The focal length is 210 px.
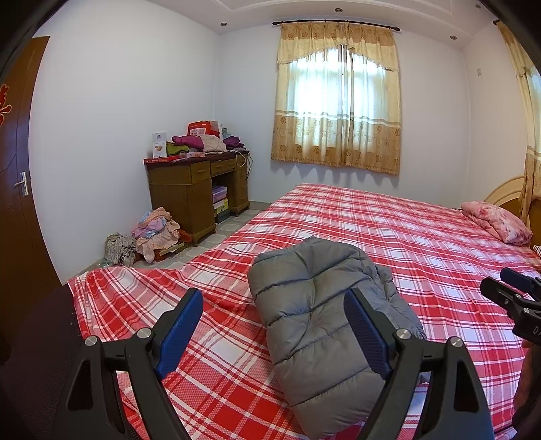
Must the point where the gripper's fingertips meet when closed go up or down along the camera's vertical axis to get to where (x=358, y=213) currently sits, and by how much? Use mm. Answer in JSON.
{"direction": "up", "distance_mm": 129}

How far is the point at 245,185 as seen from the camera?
2542mm

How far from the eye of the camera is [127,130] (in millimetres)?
1409

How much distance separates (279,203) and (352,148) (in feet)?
4.682

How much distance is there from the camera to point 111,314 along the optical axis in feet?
1.019

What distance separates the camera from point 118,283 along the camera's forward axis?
38.9 cm

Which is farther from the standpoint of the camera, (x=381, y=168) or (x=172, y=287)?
(x=381, y=168)

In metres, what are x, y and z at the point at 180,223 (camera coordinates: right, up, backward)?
(-0.843, 0.083, -1.798)

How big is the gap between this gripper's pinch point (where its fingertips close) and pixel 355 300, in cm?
5.4

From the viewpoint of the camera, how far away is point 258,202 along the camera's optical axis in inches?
104.88

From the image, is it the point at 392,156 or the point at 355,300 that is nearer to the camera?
the point at 355,300

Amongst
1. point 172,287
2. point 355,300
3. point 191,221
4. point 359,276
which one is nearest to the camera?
point 355,300

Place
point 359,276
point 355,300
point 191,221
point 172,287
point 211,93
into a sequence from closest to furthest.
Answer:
point 355,300
point 359,276
point 172,287
point 191,221
point 211,93

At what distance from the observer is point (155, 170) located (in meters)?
1.695

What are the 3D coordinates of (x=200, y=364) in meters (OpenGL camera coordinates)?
(-0.107, -0.196, -0.252)

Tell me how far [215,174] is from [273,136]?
0.879 meters

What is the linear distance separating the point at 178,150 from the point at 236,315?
1.801 m

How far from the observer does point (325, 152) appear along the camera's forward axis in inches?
82.27

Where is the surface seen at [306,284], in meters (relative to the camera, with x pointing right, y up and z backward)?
(0.049, -0.075, -0.292)

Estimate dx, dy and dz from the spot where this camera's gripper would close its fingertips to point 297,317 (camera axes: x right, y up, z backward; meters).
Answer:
(0.032, -0.070, -0.111)

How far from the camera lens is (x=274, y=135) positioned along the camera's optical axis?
2240 millimetres

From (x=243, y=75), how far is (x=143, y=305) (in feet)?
9.244

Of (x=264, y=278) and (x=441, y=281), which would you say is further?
(x=441, y=281)

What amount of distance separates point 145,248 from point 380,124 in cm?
251.5

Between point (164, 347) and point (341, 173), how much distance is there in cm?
233.0

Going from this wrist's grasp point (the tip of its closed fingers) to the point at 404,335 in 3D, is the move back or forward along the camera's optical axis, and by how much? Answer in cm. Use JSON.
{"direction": "back", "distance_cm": 6.2}

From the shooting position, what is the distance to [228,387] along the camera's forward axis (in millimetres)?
224
